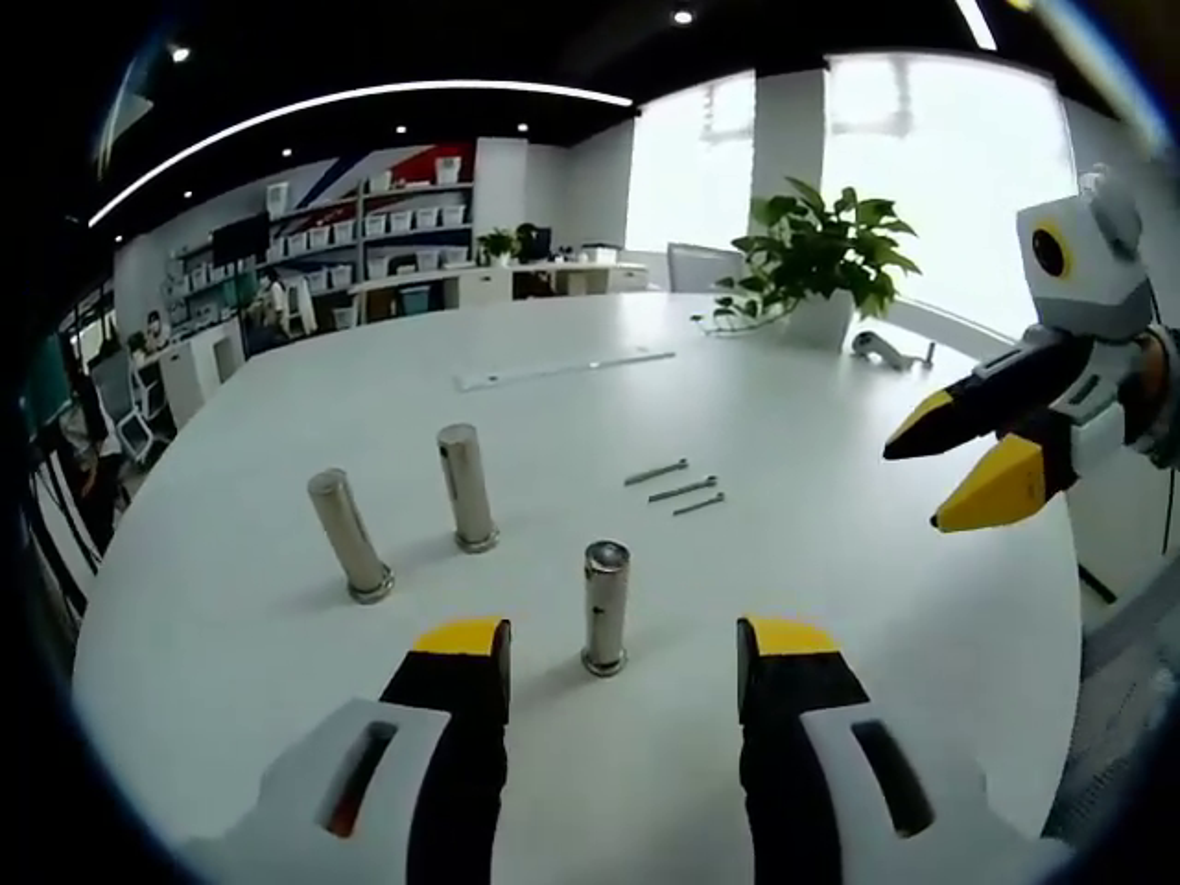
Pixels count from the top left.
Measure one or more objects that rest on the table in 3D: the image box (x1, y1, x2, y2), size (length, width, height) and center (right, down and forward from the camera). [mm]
metal cylindrical pin: [581, 540, 631, 677]; [15, 13, 63]; [5, 63, 125] mm

